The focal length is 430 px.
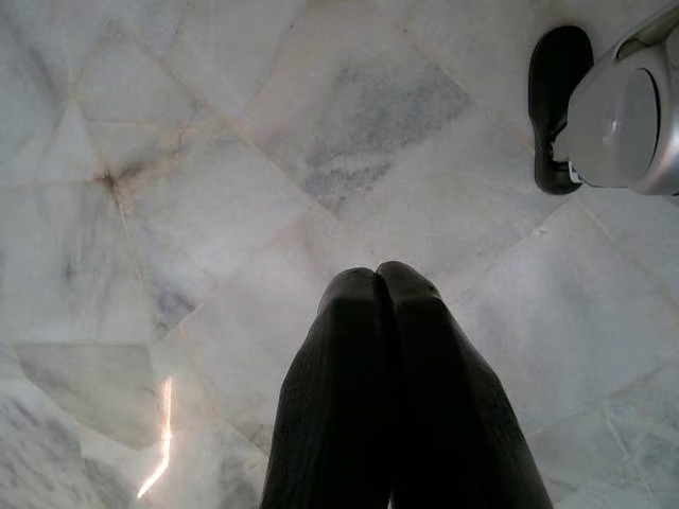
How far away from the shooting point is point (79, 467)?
39.75 inches

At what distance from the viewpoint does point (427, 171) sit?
2.023 ft

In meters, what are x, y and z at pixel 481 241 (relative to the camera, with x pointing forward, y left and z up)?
(0.630, -0.206, 0.014)

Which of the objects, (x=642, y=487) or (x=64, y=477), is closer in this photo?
(x=642, y=487)

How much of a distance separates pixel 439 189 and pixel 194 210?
0.406 m

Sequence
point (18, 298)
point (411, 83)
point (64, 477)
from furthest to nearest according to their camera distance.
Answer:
point (64, 477) → point (18, 298) → point (411, 83)

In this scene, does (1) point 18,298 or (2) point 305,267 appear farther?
(1) point 18,298

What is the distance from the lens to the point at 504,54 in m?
0.554

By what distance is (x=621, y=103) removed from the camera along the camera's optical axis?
0.262 metres

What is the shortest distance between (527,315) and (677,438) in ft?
0.986

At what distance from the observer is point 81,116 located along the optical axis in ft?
2.392

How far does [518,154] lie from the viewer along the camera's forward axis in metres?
0.584

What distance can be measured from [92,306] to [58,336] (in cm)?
13.1

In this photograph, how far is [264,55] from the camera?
0.621m

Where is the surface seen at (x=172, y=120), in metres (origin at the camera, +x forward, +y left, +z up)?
(0.686, 0.271, 0.210)

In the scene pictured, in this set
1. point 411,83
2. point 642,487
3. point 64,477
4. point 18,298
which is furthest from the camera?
point 64,477

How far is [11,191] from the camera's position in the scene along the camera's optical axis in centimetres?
82.7

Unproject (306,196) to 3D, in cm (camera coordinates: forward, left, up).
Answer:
(66.9, 5.5, 8.5)

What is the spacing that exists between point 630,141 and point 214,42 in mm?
577

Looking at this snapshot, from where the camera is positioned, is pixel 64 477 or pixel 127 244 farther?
pixel 64 477

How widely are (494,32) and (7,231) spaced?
37.64 inches

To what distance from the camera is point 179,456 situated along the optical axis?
91.6cm

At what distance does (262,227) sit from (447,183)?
0.300m
